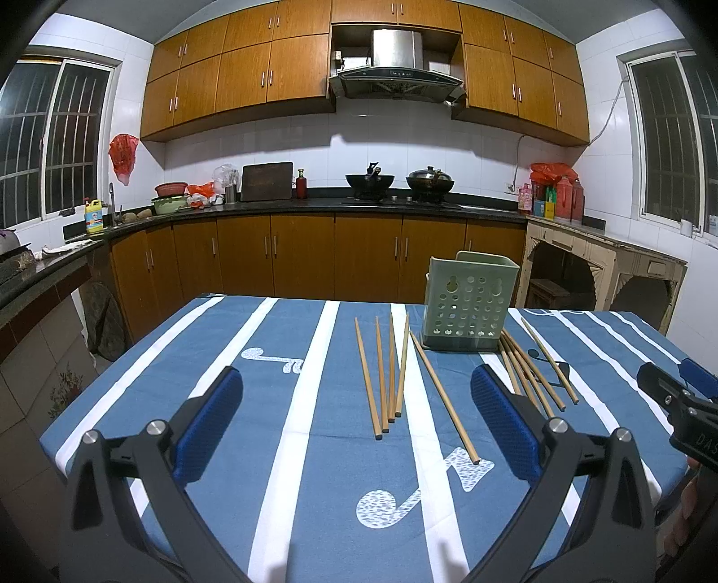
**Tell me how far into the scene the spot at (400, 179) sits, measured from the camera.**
194.4 centimeters.

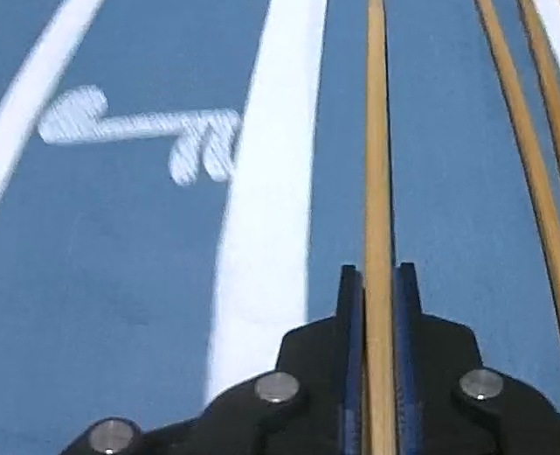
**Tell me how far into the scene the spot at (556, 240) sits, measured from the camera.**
15.2 centimeters.

